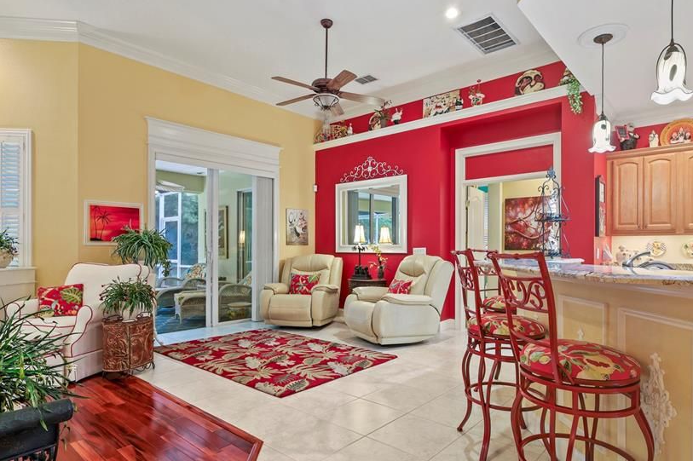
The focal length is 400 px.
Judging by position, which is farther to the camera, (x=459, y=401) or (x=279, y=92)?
(x=279, y=92)

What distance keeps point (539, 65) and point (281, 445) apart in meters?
4.76

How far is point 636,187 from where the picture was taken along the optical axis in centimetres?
463

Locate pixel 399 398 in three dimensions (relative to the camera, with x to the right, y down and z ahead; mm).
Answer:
(432, 1350, 3116)

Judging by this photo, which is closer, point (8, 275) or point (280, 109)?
point (8, 275)

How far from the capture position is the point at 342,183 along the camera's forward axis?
21.8 ft

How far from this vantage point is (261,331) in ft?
18.4

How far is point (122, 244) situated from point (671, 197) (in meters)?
6.24

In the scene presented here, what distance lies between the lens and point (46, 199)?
14.7ft

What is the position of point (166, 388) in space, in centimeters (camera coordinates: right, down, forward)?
(-155, 138, 356)

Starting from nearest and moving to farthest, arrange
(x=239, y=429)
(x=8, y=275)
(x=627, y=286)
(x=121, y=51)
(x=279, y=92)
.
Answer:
(x=627, y=286) → (x=239, y=429) → (x=8, y=275) → (x=121, y=51) → (x=279, y=92)

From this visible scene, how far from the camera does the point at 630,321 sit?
5.36 ft

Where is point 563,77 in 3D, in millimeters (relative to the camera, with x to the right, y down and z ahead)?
(2452, -1721, 4352)

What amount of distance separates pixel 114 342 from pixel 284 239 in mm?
3146

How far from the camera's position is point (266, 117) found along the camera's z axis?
253 inches

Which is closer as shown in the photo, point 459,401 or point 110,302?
point 459,401

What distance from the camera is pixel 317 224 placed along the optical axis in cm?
707

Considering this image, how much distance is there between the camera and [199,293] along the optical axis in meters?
5.96

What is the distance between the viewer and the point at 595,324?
6.09 ft

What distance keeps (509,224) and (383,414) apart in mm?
5217

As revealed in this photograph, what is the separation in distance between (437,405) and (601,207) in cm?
317

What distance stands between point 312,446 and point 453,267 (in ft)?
10.2

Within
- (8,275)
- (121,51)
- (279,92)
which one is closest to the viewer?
(8,275)
